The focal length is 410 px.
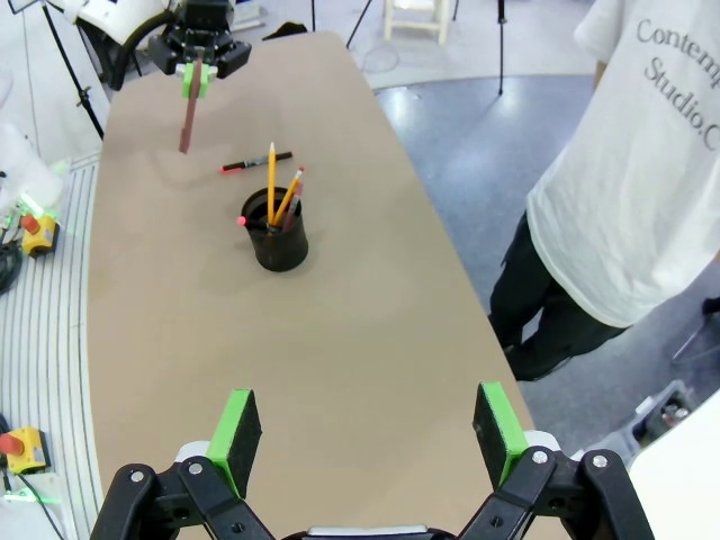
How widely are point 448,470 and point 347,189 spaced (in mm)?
460

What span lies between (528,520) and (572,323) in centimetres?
80.4

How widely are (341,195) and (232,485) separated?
1.975ft

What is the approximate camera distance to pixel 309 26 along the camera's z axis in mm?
2640

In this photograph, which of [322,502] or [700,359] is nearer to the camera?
[322,502]

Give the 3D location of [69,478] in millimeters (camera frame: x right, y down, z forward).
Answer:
(-530, 364, 542)

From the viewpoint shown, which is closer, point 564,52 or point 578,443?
point 578,443

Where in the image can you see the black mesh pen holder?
(278,231)

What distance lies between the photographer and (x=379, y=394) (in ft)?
1.690

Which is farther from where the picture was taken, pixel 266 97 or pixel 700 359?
pixel 700 359

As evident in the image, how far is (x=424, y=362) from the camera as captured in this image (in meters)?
0.536

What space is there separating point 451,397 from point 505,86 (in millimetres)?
2475

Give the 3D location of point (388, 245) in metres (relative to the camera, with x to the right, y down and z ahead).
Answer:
(0.043, -0.050, 0.620)

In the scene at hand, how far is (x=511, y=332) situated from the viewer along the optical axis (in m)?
1.125

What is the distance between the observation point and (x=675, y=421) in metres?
1.138

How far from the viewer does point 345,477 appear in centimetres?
46.4

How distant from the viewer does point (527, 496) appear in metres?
0.078

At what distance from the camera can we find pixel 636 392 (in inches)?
55.29
